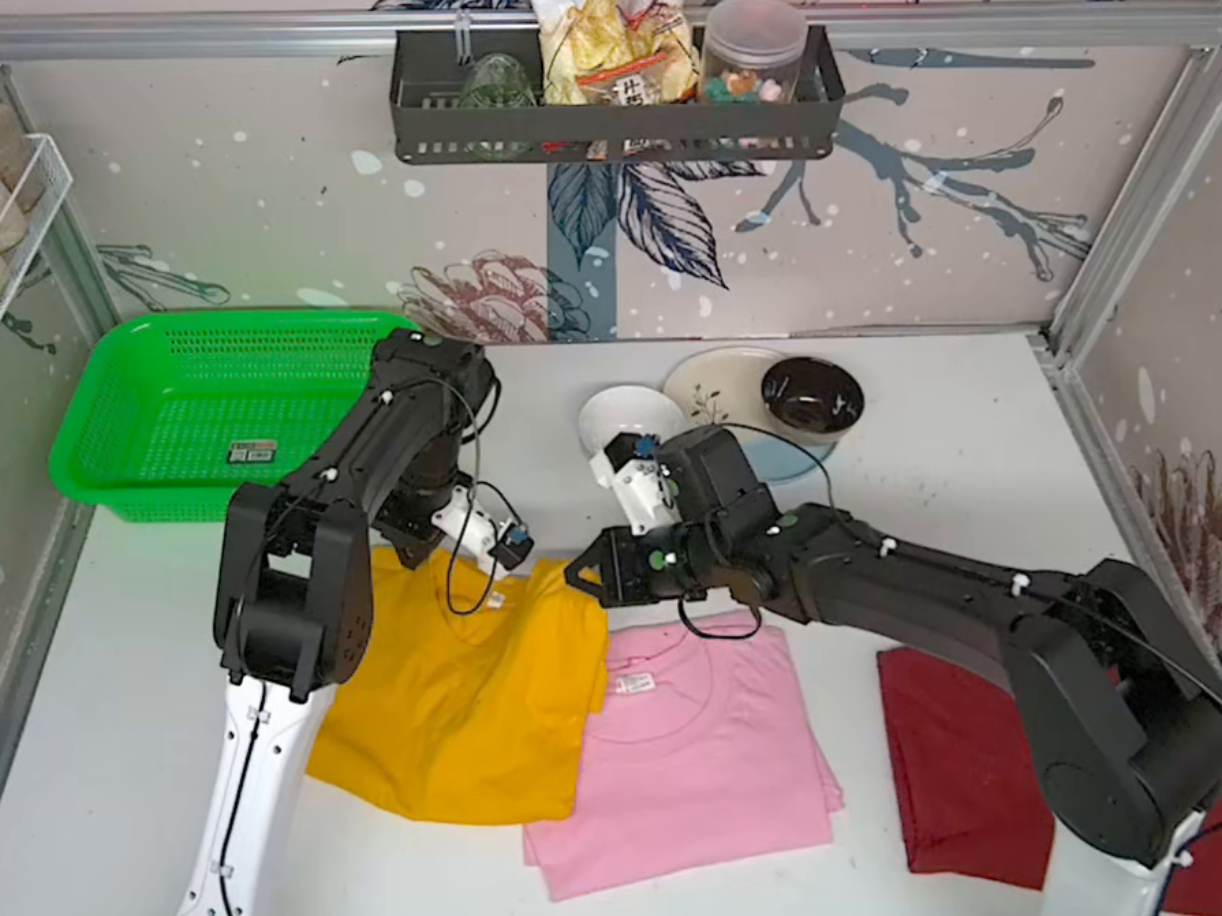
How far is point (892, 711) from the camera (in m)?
0.921
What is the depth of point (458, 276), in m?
1.216
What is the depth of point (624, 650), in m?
0.969
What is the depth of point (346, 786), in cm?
88.5
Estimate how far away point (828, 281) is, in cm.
124.0
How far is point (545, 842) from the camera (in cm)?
83.5
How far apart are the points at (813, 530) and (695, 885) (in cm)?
34.2
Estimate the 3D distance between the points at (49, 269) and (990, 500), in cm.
108.4
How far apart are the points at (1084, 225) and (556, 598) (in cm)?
80.3
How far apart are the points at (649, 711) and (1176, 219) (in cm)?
78.5
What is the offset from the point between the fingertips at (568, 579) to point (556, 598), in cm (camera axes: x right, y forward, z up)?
-1.1, -0.6, -1.6
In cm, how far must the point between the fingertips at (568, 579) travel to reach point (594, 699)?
10.9
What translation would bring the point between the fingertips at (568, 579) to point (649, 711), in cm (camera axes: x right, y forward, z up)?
7.4, 0.4, -12.2
